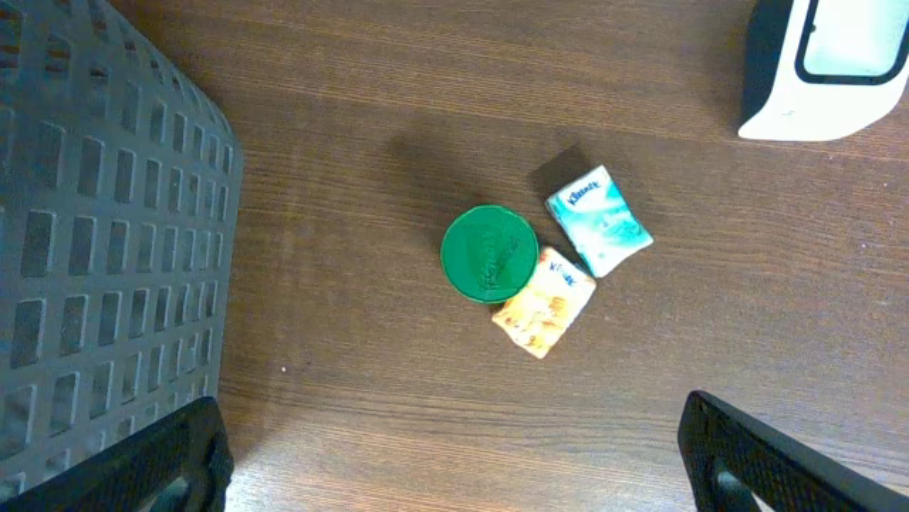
Operator: If the grey basket seen at [121, 158] were shoved to the left across the picture, would it head toward the edge or the middle?
Robot: The edge.
Operator: If this photo were printed as a transparency, would the grey basket seen at [121, 158] appear on the right or left when viewed face-down?
Robot: Right.
